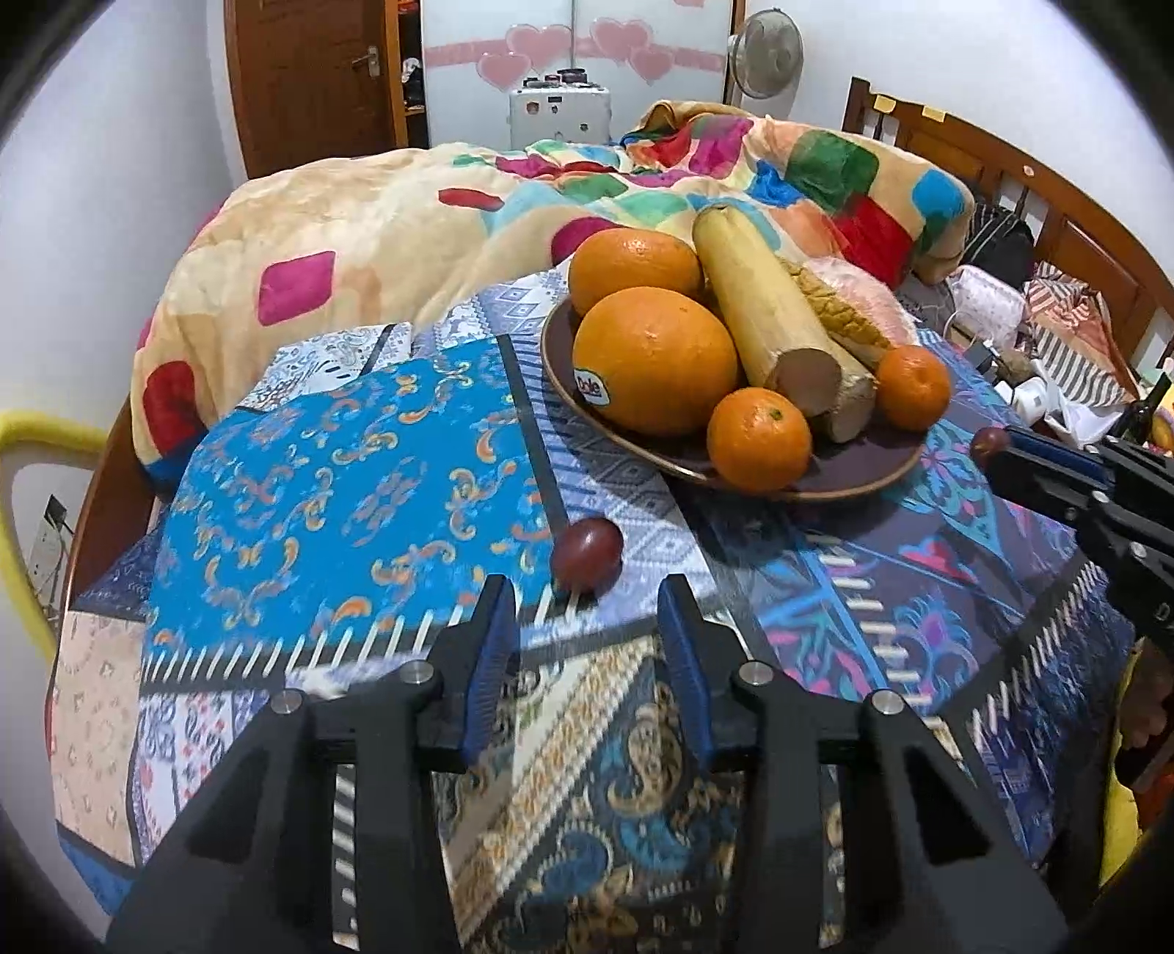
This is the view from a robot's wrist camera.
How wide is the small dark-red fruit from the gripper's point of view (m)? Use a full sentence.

The real width of the small dark-red fruit is roughly 0.022 m.

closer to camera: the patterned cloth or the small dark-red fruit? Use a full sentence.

Of the patterned cloth and the small dark-red fruit, the camera is closer to the small dark-red fruit.

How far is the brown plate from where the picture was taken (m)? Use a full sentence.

The camera is separated from the brown plate by 0.152 m.

